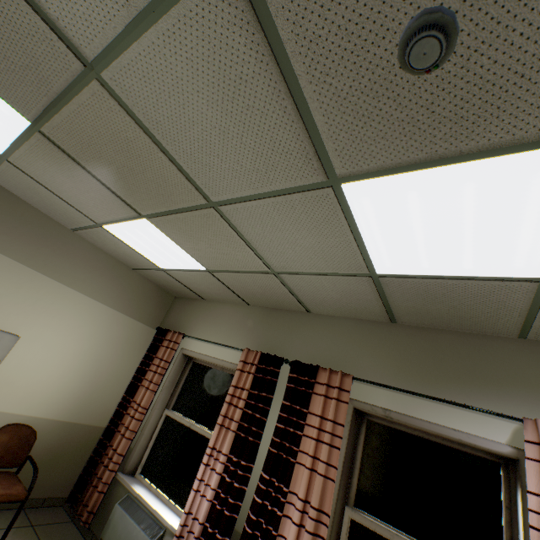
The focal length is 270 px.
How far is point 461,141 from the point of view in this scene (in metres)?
1.12

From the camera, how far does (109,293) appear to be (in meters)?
4.23

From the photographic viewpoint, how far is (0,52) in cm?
152

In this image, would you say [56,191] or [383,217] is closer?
[383,217]

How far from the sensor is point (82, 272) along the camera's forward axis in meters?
3.92

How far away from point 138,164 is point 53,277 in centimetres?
273

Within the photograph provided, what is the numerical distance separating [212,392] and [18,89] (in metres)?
3.63

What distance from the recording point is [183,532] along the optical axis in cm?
268

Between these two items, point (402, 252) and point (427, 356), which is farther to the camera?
point (427, 356)

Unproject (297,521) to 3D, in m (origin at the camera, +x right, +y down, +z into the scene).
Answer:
(0.23, 2.08, 2.23)

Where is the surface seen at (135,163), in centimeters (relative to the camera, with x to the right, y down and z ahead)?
(-99, -78, 198)

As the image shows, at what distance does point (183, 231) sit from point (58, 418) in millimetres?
3347

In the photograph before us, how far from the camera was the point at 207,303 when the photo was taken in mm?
4613

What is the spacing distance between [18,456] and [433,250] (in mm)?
4961

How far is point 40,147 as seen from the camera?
2221 mm

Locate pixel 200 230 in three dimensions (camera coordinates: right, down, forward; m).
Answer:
(-0.66, -0.37, 2.54)

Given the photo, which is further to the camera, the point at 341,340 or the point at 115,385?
the point at 115,385

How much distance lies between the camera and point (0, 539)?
281 centimetres

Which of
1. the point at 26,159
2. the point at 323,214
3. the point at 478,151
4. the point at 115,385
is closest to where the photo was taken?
the point at 478,151

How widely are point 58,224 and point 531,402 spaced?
17.8 feet

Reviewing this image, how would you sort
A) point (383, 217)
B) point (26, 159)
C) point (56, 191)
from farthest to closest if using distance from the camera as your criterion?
point (56, 191) > point (26, 159) > point (383, 217)

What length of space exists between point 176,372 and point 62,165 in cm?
308

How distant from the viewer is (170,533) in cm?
287
